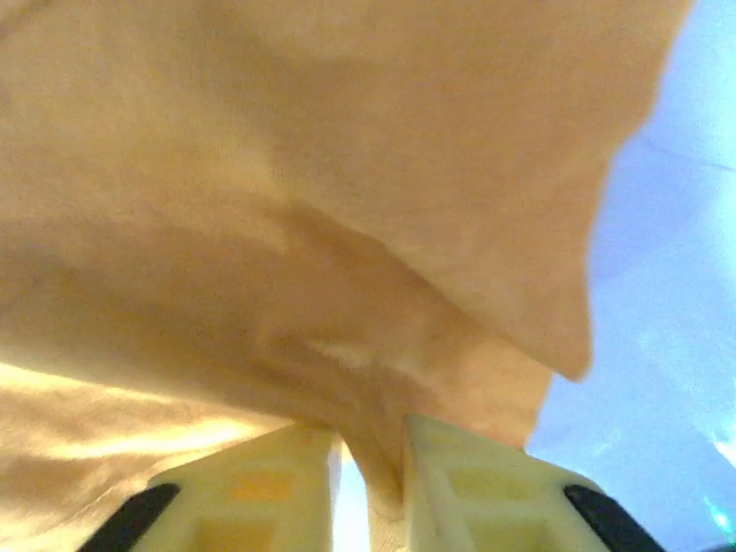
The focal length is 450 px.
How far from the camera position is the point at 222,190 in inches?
3.17

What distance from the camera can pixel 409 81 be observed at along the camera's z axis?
0.07 m

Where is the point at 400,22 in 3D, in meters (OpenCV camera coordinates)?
(0.006, -0.040, 0.071)

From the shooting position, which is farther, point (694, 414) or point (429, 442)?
point (694, 414)

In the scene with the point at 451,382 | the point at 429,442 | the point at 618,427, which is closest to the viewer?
the point at 429,442

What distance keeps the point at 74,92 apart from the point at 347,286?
5.9 cm

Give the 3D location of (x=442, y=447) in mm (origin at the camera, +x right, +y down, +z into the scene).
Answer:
(13, 30, 77)

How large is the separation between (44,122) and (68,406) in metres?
0.06

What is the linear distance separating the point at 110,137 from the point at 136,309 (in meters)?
0.03

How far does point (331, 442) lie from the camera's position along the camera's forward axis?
8.1 cm

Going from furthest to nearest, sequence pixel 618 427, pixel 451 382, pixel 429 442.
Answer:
pixel 618 427, pixel 451 382, pixel 429 442

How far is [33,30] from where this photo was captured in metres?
0.07

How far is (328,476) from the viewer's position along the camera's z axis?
0.07 metres

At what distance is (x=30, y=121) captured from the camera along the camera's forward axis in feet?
0.25

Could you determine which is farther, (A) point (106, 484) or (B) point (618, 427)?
(B) point (618, 427)

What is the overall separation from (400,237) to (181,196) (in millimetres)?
40

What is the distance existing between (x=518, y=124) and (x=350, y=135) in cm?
3.0

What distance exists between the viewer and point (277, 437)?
8.3cm

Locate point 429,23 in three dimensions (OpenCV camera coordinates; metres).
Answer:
(0.010, -0.040, 0.072)

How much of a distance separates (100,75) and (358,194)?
0.05 meters

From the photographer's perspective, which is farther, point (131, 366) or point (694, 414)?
point (694, 414)

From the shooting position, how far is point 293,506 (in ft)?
0.21

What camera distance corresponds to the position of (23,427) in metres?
0.10
